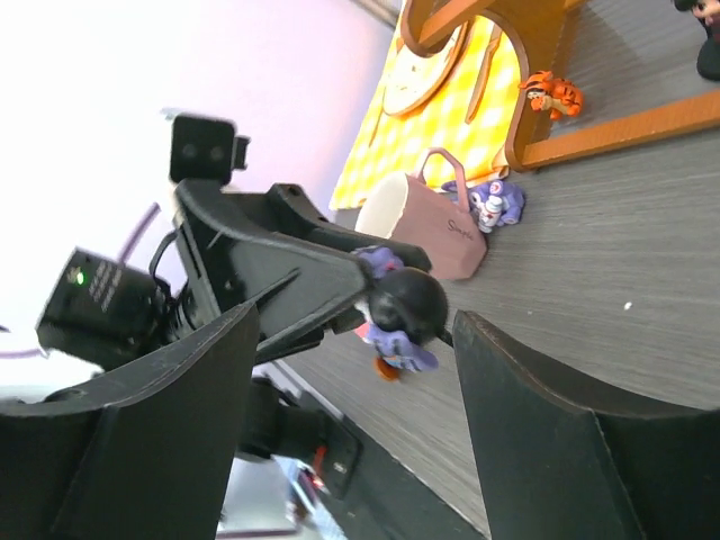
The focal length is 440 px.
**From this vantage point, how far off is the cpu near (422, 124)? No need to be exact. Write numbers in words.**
cpu not visible

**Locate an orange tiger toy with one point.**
(551, 92)

